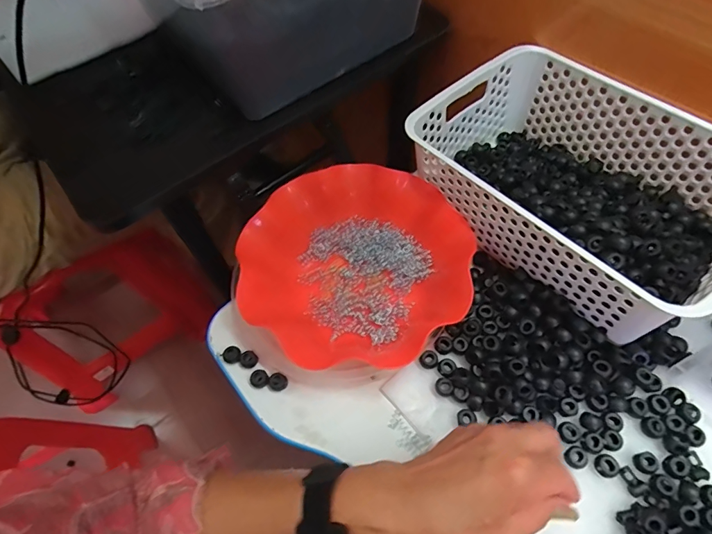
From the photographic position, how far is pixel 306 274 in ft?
1.551

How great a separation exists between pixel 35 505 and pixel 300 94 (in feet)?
1.447

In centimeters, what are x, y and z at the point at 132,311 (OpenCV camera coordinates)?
(-71.5, 14.1, 135.1)

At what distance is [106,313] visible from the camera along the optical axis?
52.38 inches

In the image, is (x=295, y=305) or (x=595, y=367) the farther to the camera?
(x=295, y=305)

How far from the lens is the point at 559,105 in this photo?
496mm

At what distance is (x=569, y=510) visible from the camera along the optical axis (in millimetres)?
292

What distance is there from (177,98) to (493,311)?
1.309 feet

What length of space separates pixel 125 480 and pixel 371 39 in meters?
0.499

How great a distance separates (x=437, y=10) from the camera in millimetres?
508

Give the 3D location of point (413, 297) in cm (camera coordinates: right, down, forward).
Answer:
(6.0, 3.2, 44.5)

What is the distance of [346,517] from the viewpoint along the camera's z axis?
0.268 m

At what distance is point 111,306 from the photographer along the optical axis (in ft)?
4.345

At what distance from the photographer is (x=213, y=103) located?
44.9 centimetres

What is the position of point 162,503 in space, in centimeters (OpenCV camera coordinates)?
(-13.4, 16.4, 29.3)

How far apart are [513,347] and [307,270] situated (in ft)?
0.748

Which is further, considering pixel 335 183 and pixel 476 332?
pixel 335 183

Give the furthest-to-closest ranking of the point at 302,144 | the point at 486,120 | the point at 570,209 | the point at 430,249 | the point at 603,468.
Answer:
1. the point at 302,144
2. the point at 486,120
3. the point at 430,249
4. the point at 570,209
5. the point at 603,468

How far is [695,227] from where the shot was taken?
404 millimetres

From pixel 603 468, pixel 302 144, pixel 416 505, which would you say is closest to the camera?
pixel 416 505

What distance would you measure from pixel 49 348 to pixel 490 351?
38.23 inches

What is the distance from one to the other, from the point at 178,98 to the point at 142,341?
0.784 meters

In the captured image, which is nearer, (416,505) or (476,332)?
(416,505)
